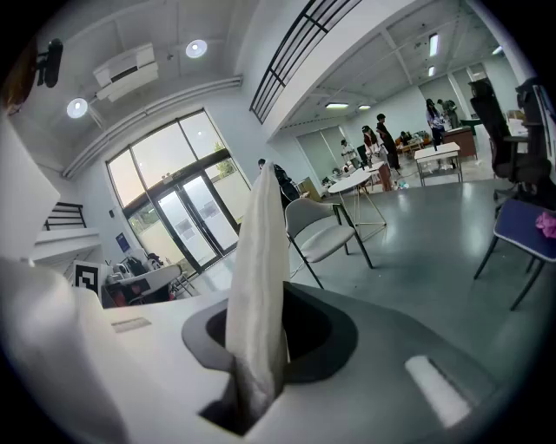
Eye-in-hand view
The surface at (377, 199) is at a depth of 190.5 centimeters.
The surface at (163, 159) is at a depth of 280.9 centimeters.
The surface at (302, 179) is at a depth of 422.4 centimeters.
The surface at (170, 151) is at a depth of 287.8 centimeters.
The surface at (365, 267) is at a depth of 100.9 centimeters.
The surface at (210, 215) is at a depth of 340.7 centimeters.
